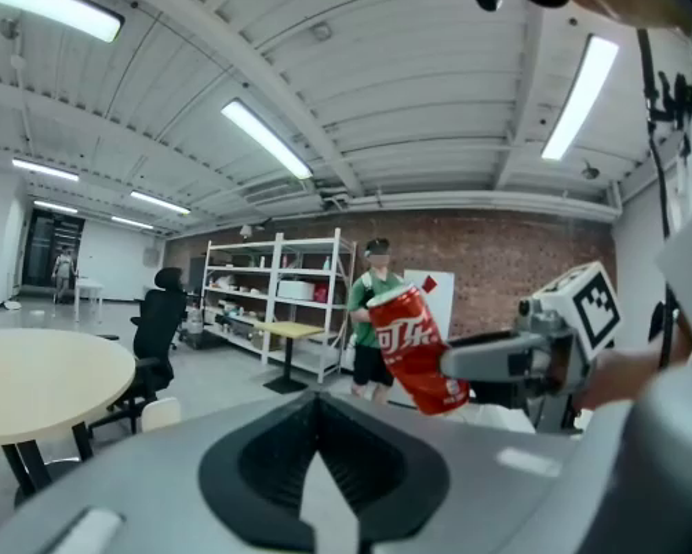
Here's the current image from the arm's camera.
From the camera's point of view, which is nearer: the point at x=228, y=203 or the point at x=211, y=387?
A. the point at x=211, y=387
B. the point at x=228, y=203
A
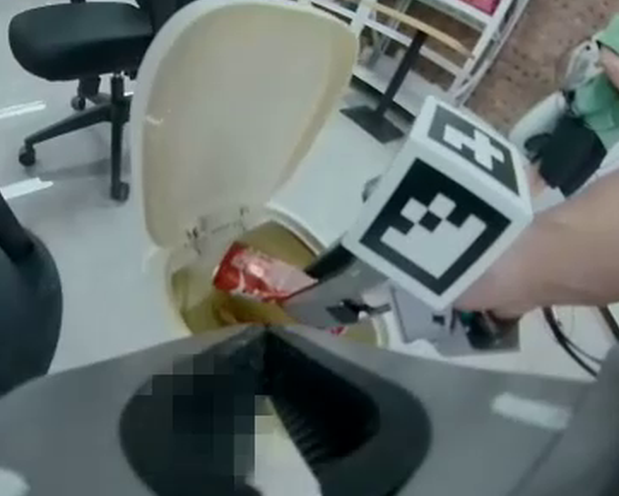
From the camera's point of view, which is nearer: the point at x=310, y=158 or the point at x=117, y=43?
A. the point at x=310, y=158
B. the point at x=117, y=43
B
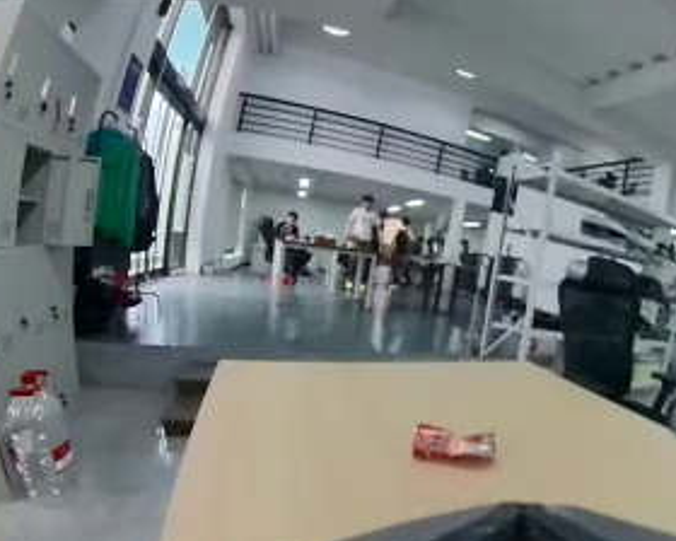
From the camera's point of view, which is nearer: the point at x=505, y=394 or the point at x=568, y=474?
A. the point at x=505, y=394
B. the point at x=568, y=474
B
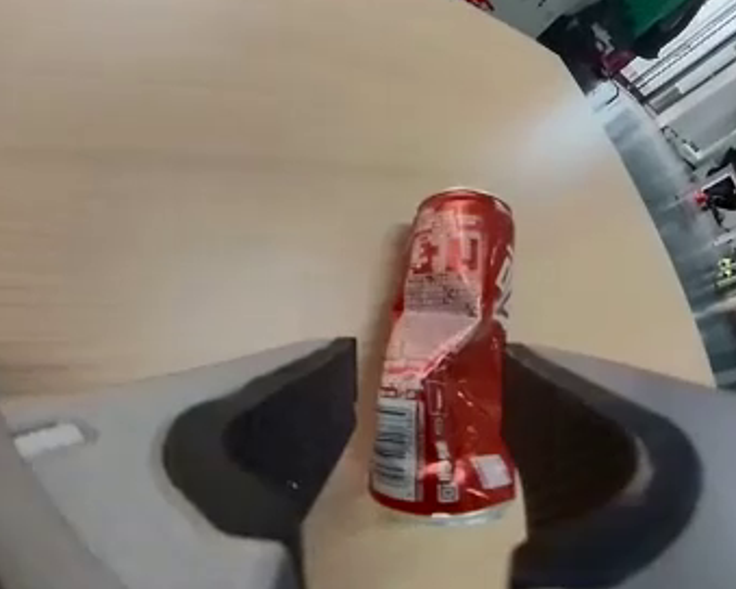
From the camera's point of view, which is nearer: the point at x=381, y=346 or the point at x=511, y=7?
A. the point at x=511, y=7
B. the point at x=381, y=346
B
